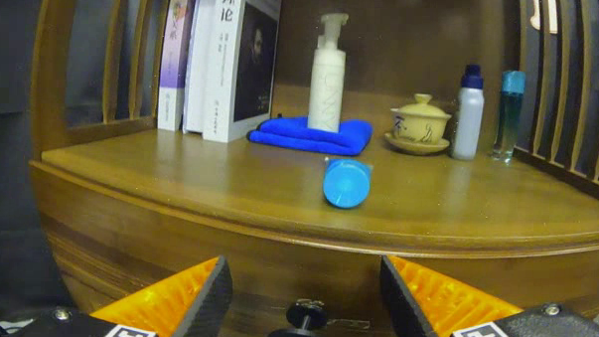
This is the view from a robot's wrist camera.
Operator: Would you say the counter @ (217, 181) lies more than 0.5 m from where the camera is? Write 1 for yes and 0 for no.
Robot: 0
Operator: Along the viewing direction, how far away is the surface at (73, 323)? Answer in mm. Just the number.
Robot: 72
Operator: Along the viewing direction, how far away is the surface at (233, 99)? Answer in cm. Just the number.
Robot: 37.4
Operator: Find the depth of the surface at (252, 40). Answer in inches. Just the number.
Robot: 15.2
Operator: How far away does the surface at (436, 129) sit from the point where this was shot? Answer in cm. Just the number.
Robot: 38.5
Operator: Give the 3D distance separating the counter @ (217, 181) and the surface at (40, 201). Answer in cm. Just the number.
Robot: 18.2
